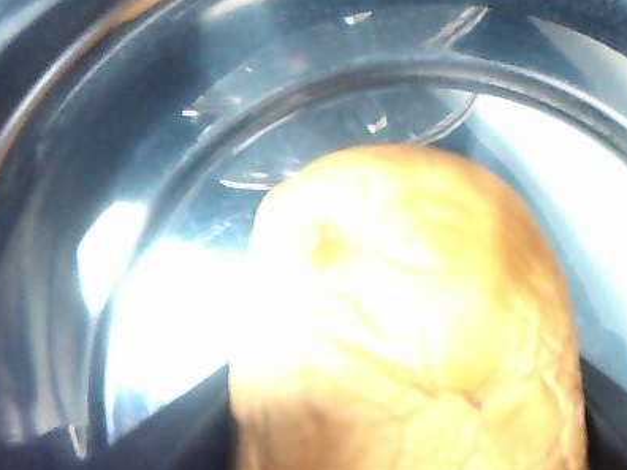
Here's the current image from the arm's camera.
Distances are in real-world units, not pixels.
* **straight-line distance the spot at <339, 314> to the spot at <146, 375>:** 3 inches
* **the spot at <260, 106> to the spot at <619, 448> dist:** 4 inches
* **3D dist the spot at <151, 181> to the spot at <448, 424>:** 4 inches
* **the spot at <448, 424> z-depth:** 3 inches
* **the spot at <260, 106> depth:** 6 inches
